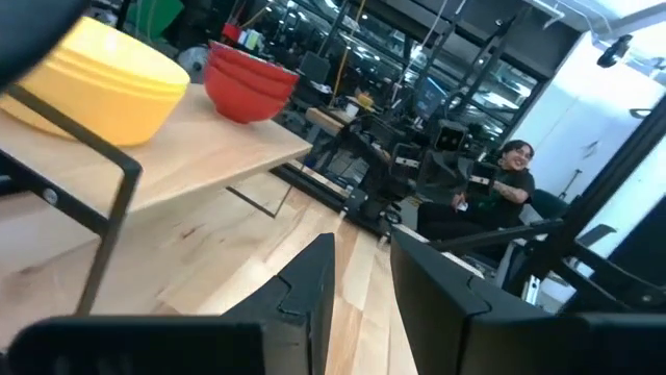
> What's the distance between the gripper's fingertips and the yellow bowls at [109, 83], in centimeters?
18.5
